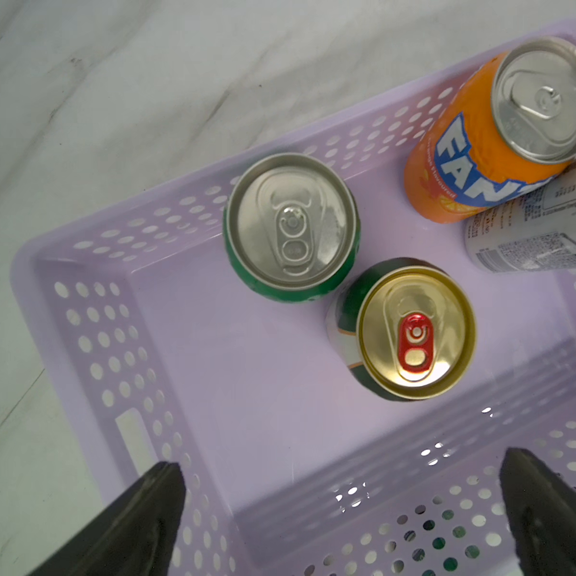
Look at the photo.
the silver-topped green can @ (292,227) from gripper fingertips: 8cm
